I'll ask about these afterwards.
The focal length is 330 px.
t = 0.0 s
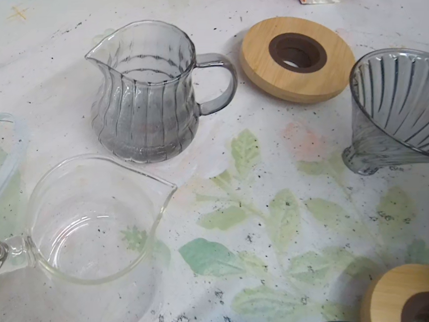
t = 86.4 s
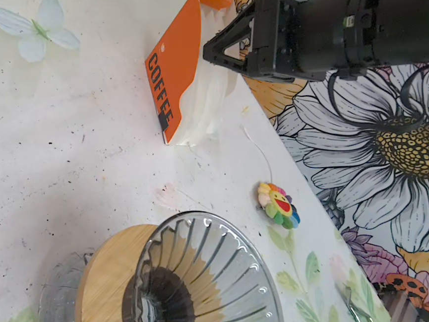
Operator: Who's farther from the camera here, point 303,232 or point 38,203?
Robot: point 303,232
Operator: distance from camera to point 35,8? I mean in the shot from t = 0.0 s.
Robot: about 419 mm
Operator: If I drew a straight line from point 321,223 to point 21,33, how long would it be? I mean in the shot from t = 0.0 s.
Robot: about 402 mm
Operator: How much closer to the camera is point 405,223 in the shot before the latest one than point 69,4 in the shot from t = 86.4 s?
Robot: 60 mm
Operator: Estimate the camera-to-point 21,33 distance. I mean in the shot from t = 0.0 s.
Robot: about 389 mm
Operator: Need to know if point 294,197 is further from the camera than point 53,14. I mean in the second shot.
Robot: yes
